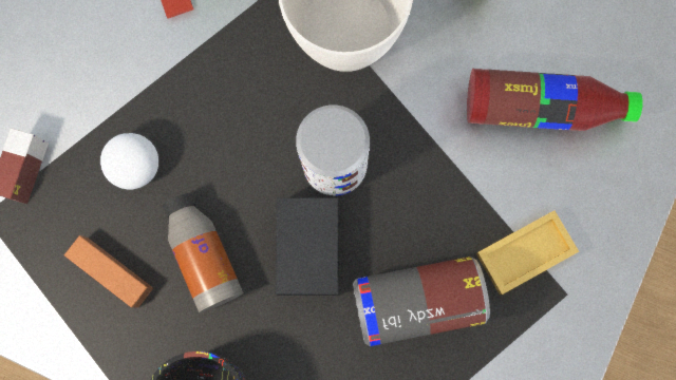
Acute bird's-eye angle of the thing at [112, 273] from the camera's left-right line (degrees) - 37 degrees
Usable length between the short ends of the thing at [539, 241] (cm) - 8 cm
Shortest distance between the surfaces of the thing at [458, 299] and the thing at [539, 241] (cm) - 1 cm
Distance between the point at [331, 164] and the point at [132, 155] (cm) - 21 cm
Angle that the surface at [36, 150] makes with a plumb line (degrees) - 0 degrees
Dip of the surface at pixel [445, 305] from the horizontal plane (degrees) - 15 degrees
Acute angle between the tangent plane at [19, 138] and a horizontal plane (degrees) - 0 degrees
